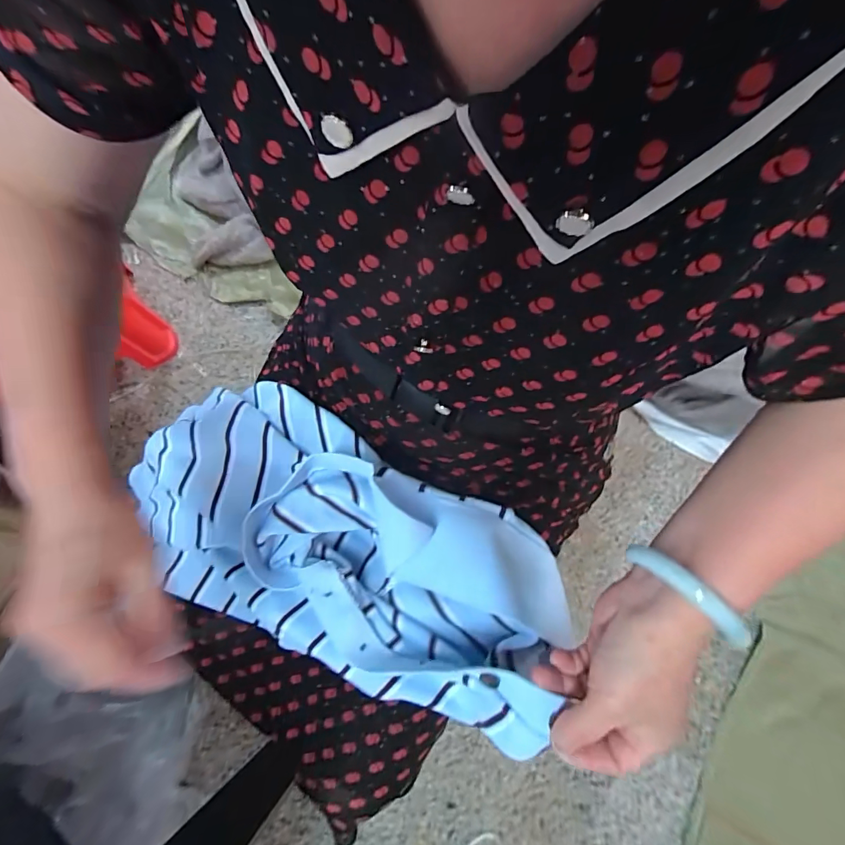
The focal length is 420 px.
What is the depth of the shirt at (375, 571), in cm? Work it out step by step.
Opposite edges: (129, 477), (565, 702)
Physical size ~ 43.1 cm
Size in pixels = sqrt((565 - 129)**2 + (702 - 477)**2) = 491 px
Depth = focal length * physical size / size in pixels = 420 * 43.1 / 491 = 36.9 cm
